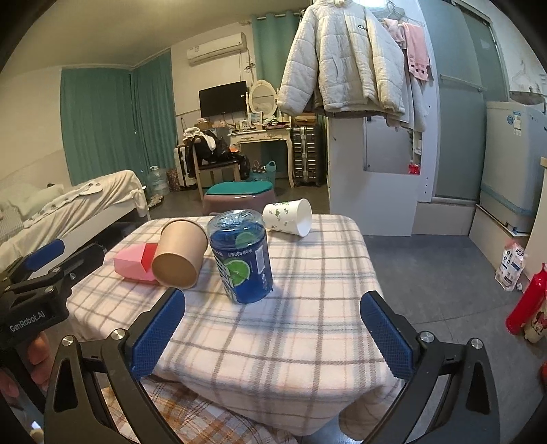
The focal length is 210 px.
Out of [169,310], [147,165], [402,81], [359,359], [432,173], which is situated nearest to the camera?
[169,310]

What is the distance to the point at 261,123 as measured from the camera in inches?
94.75

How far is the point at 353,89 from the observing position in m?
0.82

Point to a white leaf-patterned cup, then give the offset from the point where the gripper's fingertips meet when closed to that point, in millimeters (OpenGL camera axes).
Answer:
(288, 217), offset (25, 58, -257)

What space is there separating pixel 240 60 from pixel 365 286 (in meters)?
3.13

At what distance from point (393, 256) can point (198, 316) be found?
47.18 inches

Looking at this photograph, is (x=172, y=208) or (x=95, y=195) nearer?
(x=95, y=195)

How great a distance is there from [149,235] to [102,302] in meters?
0.25

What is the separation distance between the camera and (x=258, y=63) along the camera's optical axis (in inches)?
84.91

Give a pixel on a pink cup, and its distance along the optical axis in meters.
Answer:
(133, 260), 0.286 meters

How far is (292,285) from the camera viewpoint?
29.2cm

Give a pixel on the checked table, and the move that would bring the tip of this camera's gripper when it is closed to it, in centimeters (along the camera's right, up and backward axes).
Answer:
(307,324), offset (3.8, -7.5, -9.8)

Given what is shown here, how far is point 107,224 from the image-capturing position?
131.1cm

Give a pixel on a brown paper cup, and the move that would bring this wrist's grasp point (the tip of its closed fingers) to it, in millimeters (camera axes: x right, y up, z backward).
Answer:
[182, 255], offset (-128, 0, -143)

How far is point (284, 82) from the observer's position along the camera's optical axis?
83.3cm

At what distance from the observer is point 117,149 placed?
2.62 meters

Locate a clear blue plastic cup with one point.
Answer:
(244, 259)

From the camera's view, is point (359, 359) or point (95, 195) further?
point (95, 195)

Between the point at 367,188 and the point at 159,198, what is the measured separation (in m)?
2.46

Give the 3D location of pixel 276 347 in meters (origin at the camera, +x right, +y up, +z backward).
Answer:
(0.003, -0.128, -0.203)

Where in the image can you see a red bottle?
[527,300]

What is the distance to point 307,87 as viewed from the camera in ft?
2.80

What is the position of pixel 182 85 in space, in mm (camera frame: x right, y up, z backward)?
(-1424, 2256, -2501)
